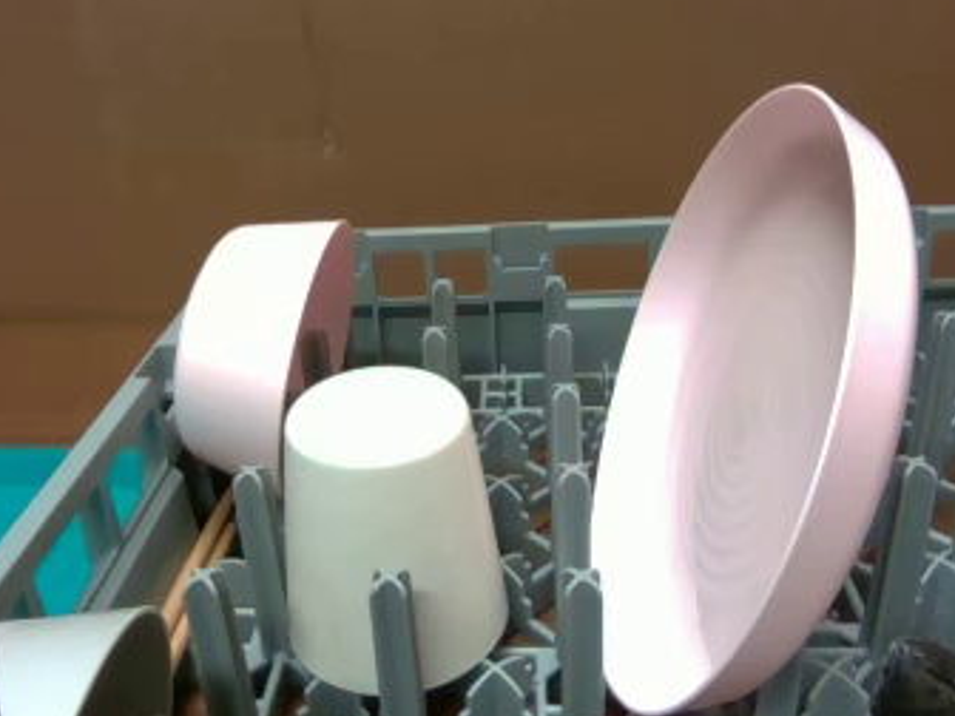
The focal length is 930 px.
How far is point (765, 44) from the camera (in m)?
0.534
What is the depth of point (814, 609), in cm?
19.6
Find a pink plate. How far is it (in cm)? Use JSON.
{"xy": [751, 438], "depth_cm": 28.9}
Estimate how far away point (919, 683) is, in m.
0.087
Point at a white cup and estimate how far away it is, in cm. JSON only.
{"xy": [390, 518], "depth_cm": 26.6}
